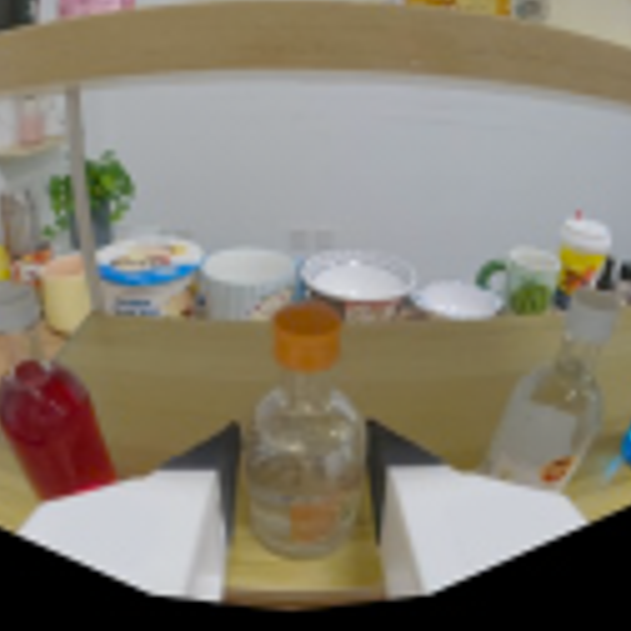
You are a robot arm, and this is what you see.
what is distance between the spot at pixel column 287, row 272 and the orange cap located at column 307, row 338
Round it.
Answer: 18 inches
What distance separates the spot at pixel column 237, row 358 from the camera? Round it.
Answer: 10 inches
What's nearer the camera in this picture, the red bottle located at column 52, row 423 or the spot at pixel column 192, row 338?
Answer: the red bottle located at column 52, row 423
Is the orange cap located at column 307, row 338 less than 6 inches out from the lens? (Y/N)
Answer: Y
